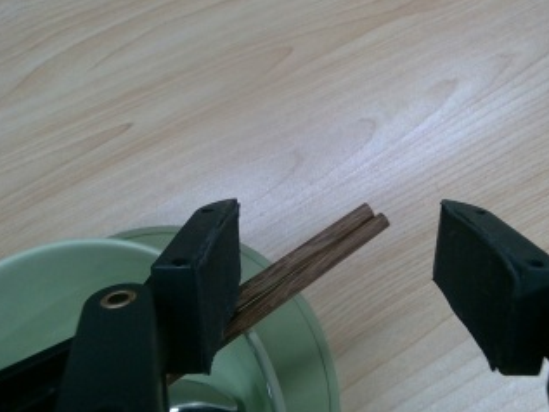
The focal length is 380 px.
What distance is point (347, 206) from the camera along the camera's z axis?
181 mm

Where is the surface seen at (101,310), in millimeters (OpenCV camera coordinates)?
(-30, 18, 67)

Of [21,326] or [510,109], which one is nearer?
[21,326]

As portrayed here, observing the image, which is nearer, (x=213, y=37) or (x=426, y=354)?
(x=426, y=354)

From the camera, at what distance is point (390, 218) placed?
0.579 feet

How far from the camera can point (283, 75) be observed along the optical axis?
208 millimetres

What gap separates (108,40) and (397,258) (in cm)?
20.7

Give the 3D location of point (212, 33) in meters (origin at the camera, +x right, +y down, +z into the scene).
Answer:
(-0.036, -0.101, 0.223)

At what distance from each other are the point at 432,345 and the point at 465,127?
4.29 inches

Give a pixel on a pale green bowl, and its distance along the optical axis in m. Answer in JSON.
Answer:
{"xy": [23, 298], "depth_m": 0.126}

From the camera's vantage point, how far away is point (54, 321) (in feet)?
0.453

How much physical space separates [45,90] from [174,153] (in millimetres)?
89

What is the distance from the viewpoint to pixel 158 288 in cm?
7.2

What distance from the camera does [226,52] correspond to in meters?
0.217

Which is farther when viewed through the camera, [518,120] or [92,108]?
[92,108]

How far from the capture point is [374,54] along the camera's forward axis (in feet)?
0.673

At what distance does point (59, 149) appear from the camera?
0.210 meters
